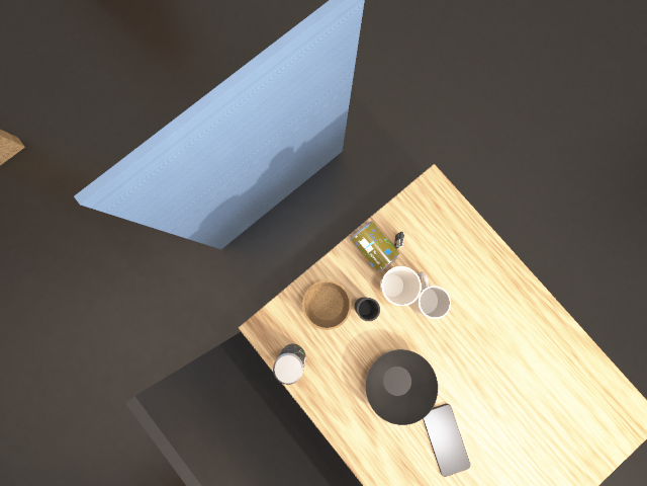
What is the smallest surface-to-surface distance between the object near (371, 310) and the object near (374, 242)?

6.6 centimeters

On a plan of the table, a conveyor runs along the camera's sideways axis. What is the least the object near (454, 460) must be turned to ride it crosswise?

18°

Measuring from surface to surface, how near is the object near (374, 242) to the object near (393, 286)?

1.1 centimeters

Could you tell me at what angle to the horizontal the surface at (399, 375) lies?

0°

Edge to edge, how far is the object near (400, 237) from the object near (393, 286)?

5.5 centimeters

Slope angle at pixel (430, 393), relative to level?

48°

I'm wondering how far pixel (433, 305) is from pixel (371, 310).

15.7 centimeters

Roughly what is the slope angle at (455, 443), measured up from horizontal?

0°

